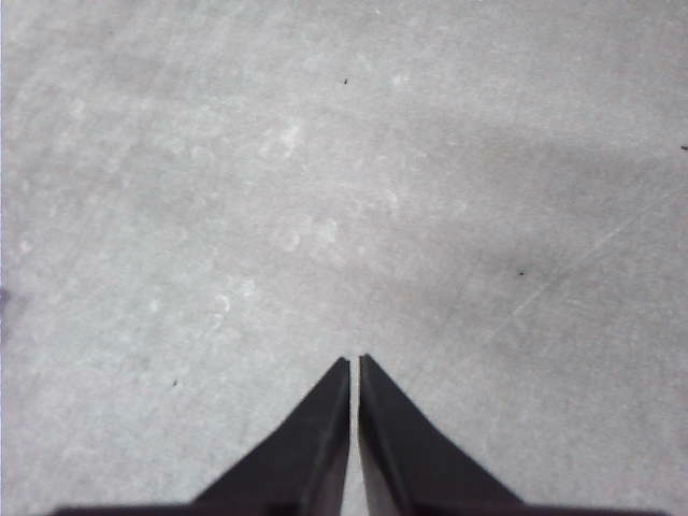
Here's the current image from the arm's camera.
### Compute the depth of pixel (168, 324) in camera coordinates.
[a] 232.9cm [b] 32.8cm [c] 63.0cm [d] 121.1cm
b

### Distance, pixel (615, 442) to pixel (168, 324)?
[a] 27.6cm [b] 9.2cm [c] 16.0cm
a

### What's the z-distance of pixel (392, 125) from the camera?
[a] 48.9cm [b] 23.7cm [c] 34.1cm [d] 16.5cm
c

### Does the gap between the lens and pixel (52, 281) exceed 66cm?
[a] Yes [b] No
b

### Pixel (615, 442) — depth?
[a] 25.7cm [b] 12.6cm
a

### Tell me the distance between the camera and pixel (268, 192).
[a] 59.6cm [b] 34.3cm
b

### Tell me the distance between pixel (392, 125) and pixel (184, 231).
[a] 9.0cm [b] 16.6cm
b

### Does pixel (184, 231) lie beyond 60cm of the camera?
[a] No [b] Yes
a

